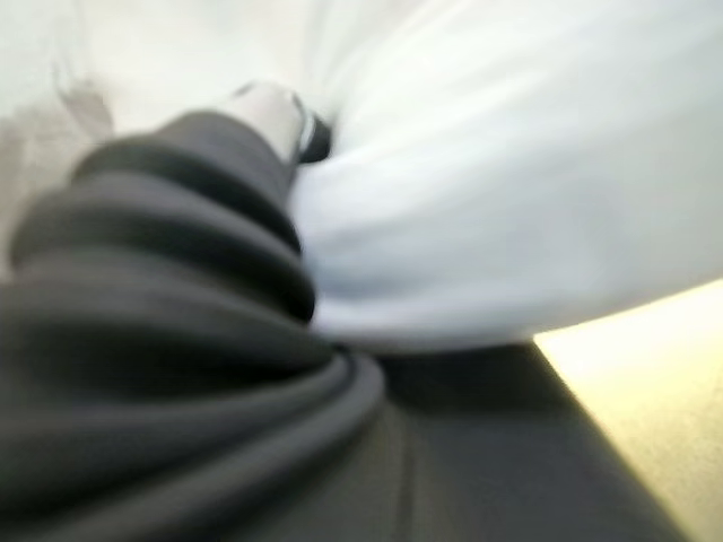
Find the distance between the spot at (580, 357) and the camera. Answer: About 45.6 centimetres from the camera.
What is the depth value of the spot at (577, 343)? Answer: The camera is 45.8 centimetres from the spot at (577, 343).
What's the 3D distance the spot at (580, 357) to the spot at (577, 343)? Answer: ~1.8 centimetres
